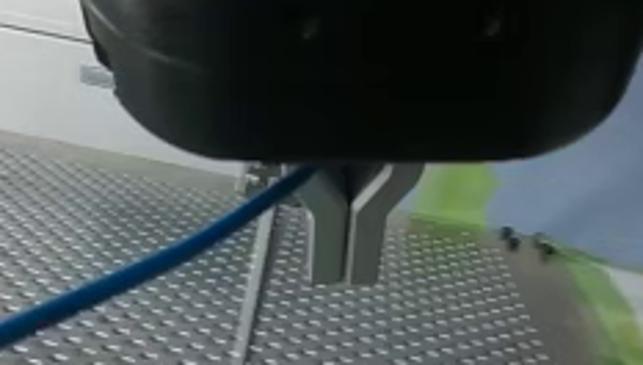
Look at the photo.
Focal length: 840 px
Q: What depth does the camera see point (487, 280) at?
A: 24.8 in
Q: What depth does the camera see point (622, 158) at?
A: 40.3 in
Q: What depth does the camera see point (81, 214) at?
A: 23.4 in
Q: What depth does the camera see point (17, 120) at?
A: 47.8 in
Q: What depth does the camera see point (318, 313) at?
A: 20.0 in
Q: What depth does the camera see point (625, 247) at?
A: 35.9 in
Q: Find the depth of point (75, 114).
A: 47.5 in
